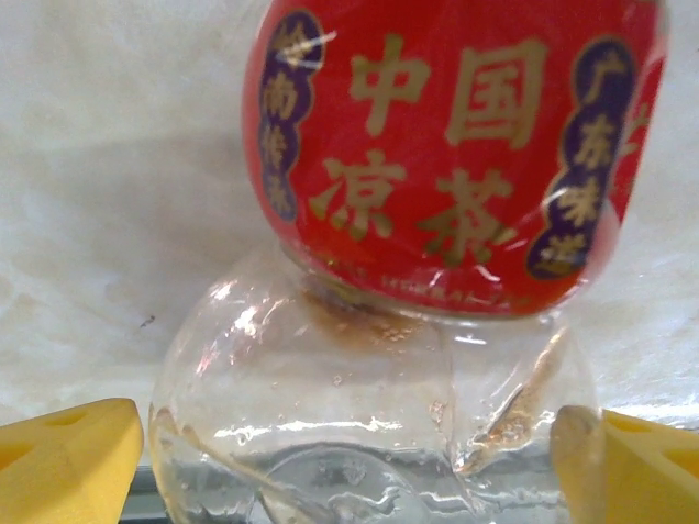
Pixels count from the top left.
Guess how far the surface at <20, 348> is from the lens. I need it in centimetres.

12.8 centimetres

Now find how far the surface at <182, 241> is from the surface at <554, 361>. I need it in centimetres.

11.5 centimetres

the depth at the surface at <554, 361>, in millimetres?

135 millimetres

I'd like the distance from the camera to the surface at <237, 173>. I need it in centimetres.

9.6 centimetres

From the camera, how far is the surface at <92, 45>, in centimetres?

8.0 centimetres

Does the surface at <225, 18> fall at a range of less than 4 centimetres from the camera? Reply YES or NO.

NO

